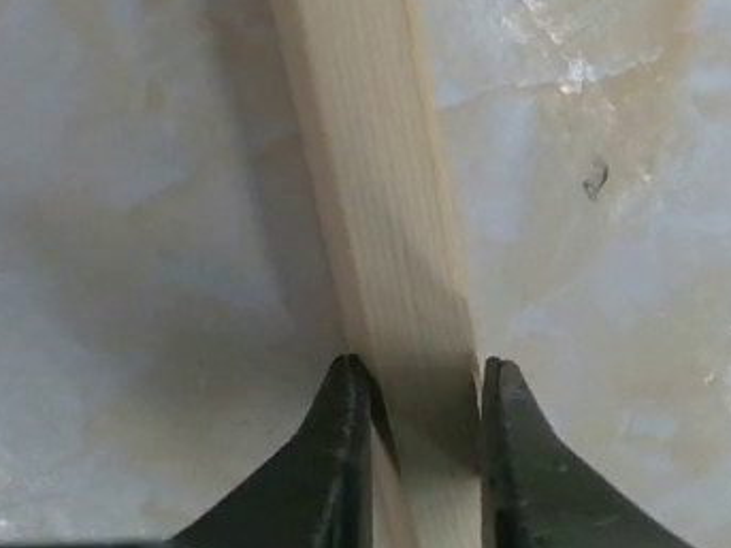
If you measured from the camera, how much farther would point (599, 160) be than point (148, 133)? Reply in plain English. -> 22 mm.
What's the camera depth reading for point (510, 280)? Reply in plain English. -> Estimated at 157 mm.
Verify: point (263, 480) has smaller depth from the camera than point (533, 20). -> Yes
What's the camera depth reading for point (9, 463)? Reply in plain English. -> Around 143 mm.
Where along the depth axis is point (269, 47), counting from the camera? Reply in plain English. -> Point (269, 47) sits about 133 mm away.
